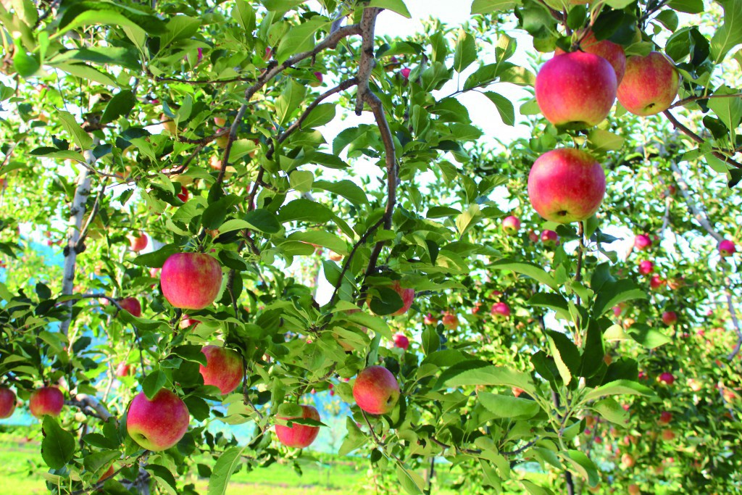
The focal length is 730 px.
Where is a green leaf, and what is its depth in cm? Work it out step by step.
Location: (619, 390)
Edge pixels: (585, 395), (650, 388)
Apparent span = √((650 − 585)² + (395 − 388)²) = 65 px
True span ≈ 6.9 cm
Depth = focal length × true span ÷ apparent span = 730 × 6.9 ÷ 65 = 77.5 cm
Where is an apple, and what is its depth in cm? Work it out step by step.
Location: (576, 90)
Edge pixels: (536, 101), (615, 77)
Apparent span = √((615 − 536)² + (101 − 77)²) = 83 px
True span ≈ 8.8 cm
Depth = focal length × true span ÷ apparent span = 730 × 8.8 ÷ 83 = 77.4 cm
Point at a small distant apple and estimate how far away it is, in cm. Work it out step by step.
Location: (376, 390)
Edge pixels: (369, 367), (382, 413)
Apparent span = √((382 − 369)² + (413 − 367)²) = 48 px
True span ≈ 7.6 cm
Depth = focal length × true span ÷ apparent span = 730 × 7.6 ÷ 48 = 115.6 cm
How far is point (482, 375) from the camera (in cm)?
76.9
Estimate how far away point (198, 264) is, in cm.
107.1
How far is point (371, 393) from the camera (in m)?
1.136
